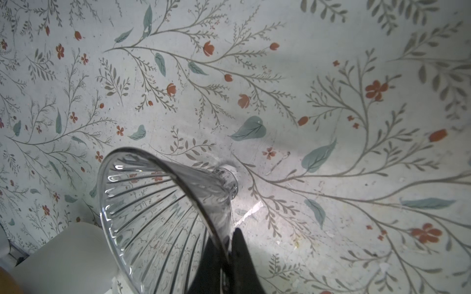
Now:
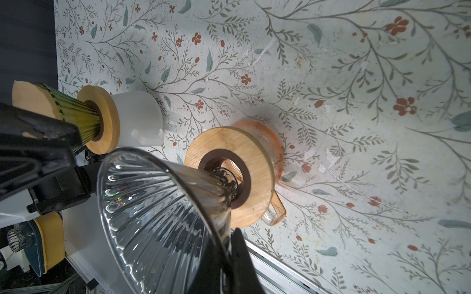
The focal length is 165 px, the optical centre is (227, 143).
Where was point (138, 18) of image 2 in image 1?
[75, 129]
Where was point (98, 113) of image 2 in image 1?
out of view
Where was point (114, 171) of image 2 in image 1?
moved
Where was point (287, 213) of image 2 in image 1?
out of view
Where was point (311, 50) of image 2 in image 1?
[312, 229]
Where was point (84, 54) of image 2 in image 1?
[6, 151]
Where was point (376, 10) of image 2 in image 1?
[396, 206]
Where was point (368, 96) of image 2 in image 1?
out of view
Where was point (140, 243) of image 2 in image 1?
out of view
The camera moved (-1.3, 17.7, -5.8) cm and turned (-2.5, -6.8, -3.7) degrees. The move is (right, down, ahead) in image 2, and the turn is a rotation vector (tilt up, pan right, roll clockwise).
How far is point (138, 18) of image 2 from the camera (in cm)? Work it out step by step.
Match in image 1: (75, 129)
Lens distortion: small, but non-square pixels can throw off triangulation
Estimated depth ≈ 30.7 cm
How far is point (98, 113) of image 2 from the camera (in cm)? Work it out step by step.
Match in image 1: out of view, so can't triangulate
Estimated depth ≈ 24.5 cm
